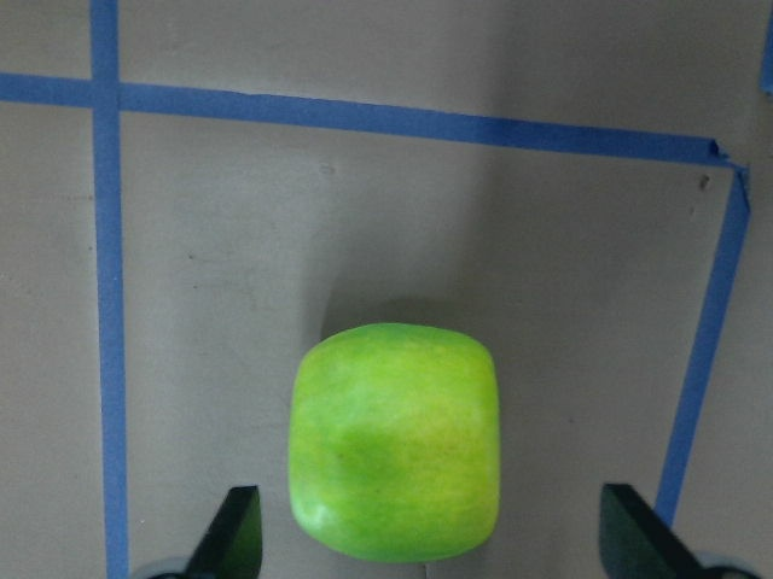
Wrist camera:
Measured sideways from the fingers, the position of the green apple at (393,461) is 11 mm left.
